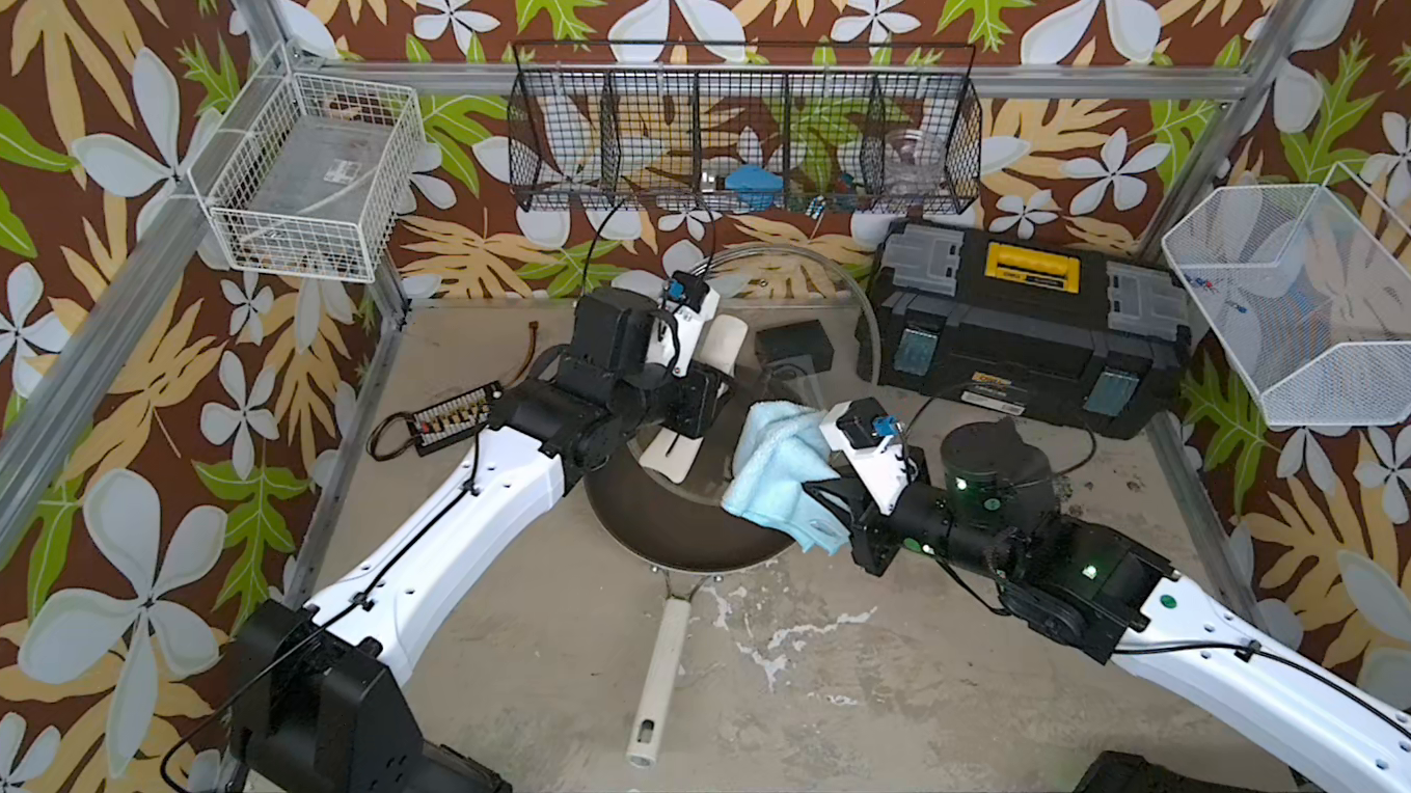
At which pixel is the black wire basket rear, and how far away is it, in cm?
(793, 128), 99.6 cm
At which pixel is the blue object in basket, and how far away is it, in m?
(757, 187), 0.966 m
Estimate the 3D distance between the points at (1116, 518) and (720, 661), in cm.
54.6
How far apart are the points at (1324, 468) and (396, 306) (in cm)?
129.0
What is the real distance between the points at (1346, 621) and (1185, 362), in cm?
32.2
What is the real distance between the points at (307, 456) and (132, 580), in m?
0.34
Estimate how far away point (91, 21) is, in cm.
65.8
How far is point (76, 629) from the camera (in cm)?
61.0
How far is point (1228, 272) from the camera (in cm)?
101.7
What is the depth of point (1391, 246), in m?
0.76
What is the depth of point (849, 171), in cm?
101.9
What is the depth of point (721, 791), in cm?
79.8
